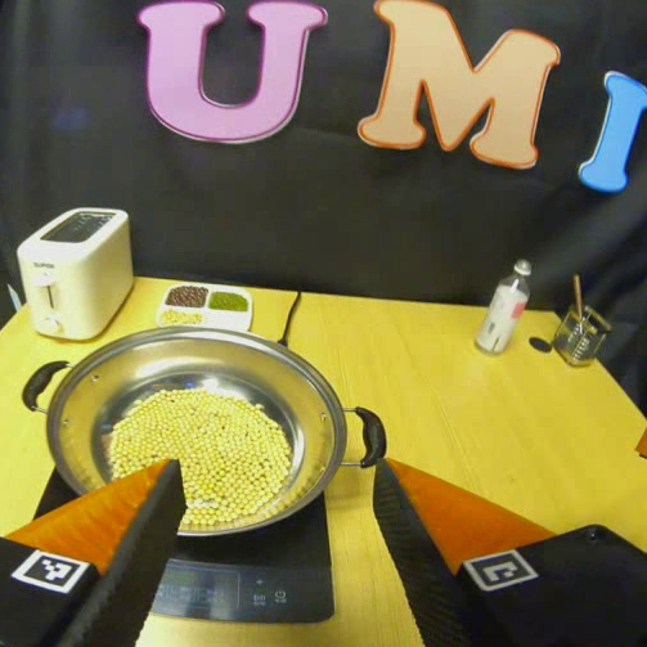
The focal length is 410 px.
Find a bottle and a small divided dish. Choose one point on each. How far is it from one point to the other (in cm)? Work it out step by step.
Bottle: at (508, 304), depth ≈ 59.2 cm
Small divided dish: at (200, 304), depth ≈ 68.6 cm
Offset across the image ≈ 50.5 cm
Depth offset = 68.6 - 59.2 = 9.4 cm
Distance = √(offset across the image² + depth offset²) = √(50.5² + 9.4²) = 51.4 cm
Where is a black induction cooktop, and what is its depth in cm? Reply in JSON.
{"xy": [251, 576], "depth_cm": 25.5}
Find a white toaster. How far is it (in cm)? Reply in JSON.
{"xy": [79, 252], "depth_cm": 52.5}
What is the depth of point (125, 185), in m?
0.68
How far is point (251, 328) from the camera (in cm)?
65.8
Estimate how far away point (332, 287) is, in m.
0.78
